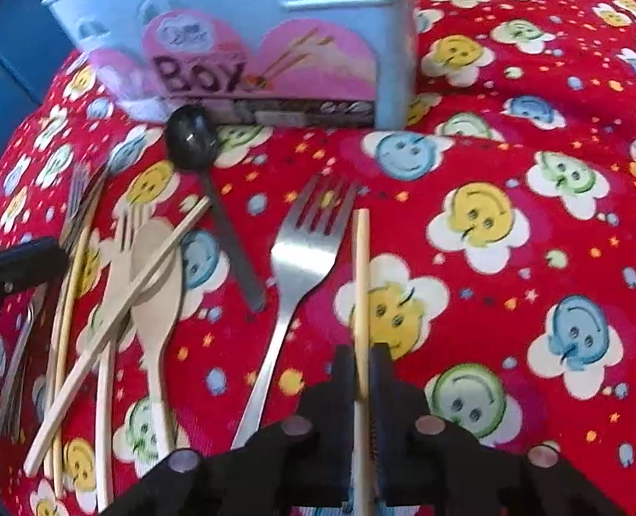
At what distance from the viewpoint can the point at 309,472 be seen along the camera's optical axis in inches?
2.70

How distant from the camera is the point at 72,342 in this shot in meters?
0.16

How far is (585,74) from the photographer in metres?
0.15

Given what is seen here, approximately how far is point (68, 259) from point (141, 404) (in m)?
0.09

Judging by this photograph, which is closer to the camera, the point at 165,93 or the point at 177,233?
the point at 177,233

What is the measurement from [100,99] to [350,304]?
0.28 m

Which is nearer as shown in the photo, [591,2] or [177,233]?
[177,233]

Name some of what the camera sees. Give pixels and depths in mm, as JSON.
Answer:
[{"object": "wooden chopstick", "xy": [361, 278], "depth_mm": 132}, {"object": "tablecloth", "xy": [566, 182], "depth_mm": 130}, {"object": "black spoon", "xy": [195, 140], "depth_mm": 170}]

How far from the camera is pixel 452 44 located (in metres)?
0.17

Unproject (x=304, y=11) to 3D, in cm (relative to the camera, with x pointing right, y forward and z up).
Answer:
(-0.7, 11.3, 9.0)

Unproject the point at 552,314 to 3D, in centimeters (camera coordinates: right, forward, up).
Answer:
(8.5, 11.3, -2.1)

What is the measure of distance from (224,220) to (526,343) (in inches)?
5.11

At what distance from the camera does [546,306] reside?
0.12 metres

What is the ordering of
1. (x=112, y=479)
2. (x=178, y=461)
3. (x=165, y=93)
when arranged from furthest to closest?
(x=165, y=93)
(x=112, y=479)
(x=178, y=461)

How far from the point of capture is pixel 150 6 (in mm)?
118

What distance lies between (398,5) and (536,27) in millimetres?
139

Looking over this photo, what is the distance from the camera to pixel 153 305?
0.15 metres

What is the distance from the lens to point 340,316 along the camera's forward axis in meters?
0.13
